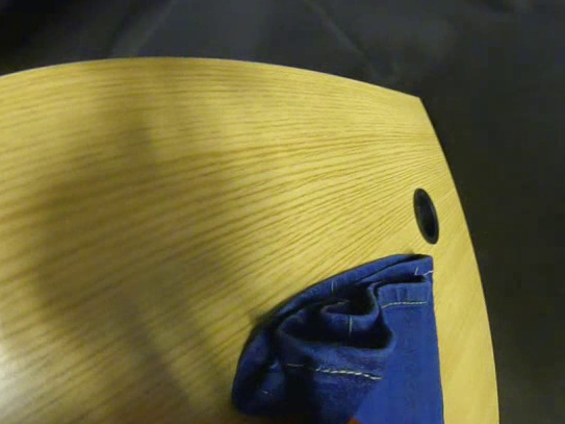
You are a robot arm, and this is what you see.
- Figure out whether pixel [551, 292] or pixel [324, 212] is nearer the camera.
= pixel [324, 212]
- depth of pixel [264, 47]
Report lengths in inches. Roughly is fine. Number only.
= 15
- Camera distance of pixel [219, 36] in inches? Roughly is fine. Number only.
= 14
